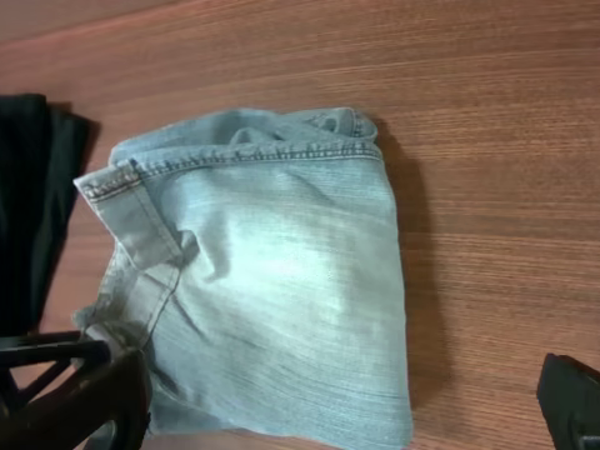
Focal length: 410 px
Going 4 inches along the direction the fingers point: short of the denim still? True or false?
=> True.
Please report the left/right offset of the denim from the gripper.
=> Left 3.4 inches.
